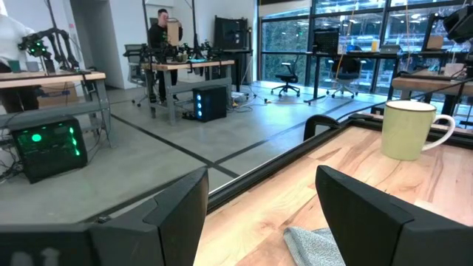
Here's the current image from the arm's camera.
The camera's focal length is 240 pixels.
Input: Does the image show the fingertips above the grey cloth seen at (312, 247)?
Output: Yes.
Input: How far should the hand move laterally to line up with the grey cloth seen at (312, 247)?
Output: Right: 7.7 centimetres.
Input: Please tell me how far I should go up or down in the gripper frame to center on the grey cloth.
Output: Down: 16.5 centimetres.
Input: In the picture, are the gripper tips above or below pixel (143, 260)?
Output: Above.
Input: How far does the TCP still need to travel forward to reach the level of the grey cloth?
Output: Roughly 12.3 centimetres.
